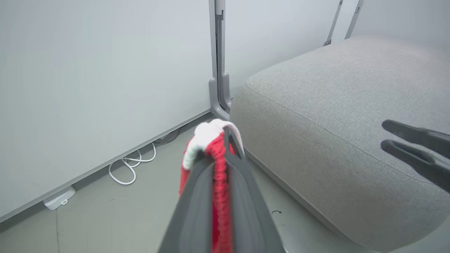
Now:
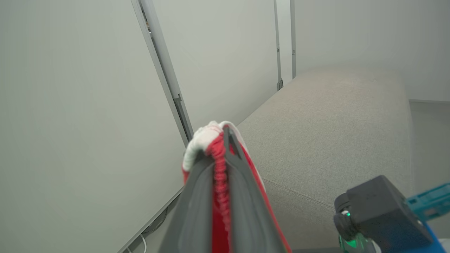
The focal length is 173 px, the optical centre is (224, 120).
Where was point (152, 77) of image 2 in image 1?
out of view
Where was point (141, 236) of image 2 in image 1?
[152, 144]
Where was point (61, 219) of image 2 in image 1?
[85, 100]
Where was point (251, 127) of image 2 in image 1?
[293, 66]
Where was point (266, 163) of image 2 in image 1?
[305, 99]
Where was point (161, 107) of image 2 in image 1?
[201, 19]
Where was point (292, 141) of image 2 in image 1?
[339, 87]
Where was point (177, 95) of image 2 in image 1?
[220, 12]
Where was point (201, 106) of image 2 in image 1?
[240, 36]
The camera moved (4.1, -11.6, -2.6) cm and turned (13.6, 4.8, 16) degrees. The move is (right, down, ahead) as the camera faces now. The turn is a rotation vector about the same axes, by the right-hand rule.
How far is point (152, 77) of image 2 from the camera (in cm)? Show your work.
Same point in image 1: out of view, so can't triangulate
Estimated depth ≈ 64.5 cm
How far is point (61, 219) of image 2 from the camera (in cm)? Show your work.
Same point in image 1: (85, 100)
Lens distortion: too large to triangulate
Estimated depth ≈ 47.6 cm
